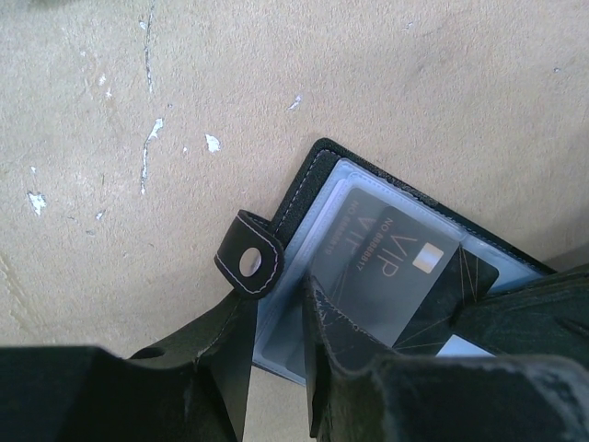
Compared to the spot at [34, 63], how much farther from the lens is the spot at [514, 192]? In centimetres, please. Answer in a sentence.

Seen from the camera, the spot at [514, 192] lies further off than the spot at [34, 63] by about 3.8 centimeters.

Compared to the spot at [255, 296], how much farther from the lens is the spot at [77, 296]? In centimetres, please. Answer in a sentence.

Seen from the camera, the spot at [77, 296] lies further off than the spot at [255, 296] by about 3.0 centimeters.

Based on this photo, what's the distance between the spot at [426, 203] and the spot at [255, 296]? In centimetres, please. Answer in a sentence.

The segment joining the spot at [426, 203] and the spot at [255, 296] has a length of 8.4 centimeters.

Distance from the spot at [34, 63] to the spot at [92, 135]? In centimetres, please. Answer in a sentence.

The Euclidean distance from the spot at [92, 135] to the spot at [34, 63] measures 3.0 centimeters.

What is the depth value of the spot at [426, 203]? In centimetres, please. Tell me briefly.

The spot at [426, 203] is at a depth of 15.3 centimeters.

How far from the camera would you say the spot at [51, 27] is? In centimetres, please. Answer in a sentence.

The camera sees the spot at [51, 27] at a depth of 12.6 centimeters.

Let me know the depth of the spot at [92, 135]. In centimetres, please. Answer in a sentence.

The distance between the lens and the spot at [92, 135] is 13.5 centimeters.

